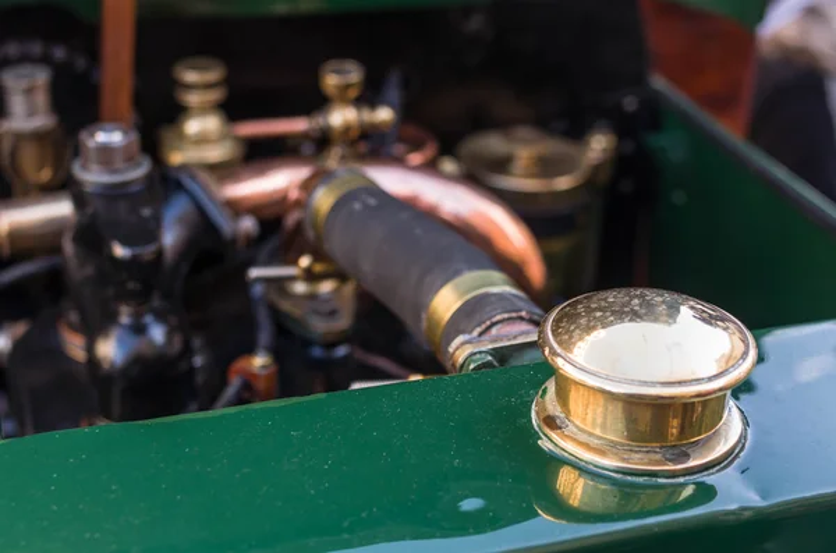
The vector from the curved copper tube located at <410, 188> to the black rubber hose located at <407, 259> has a length of 14.5 centimeters.
The vector from the brass filler cap located at <643, 380> to the brass cap rim located at <649, 386> has a length of 0.3 centimeters.
The vector from the spot at <627, 87> to the spot at <82, 243> has a length of 50.9 centimeters.
The vector from the spot at <682, 238> to the spot at <148, 277> has a length of 44.7 centimeters.
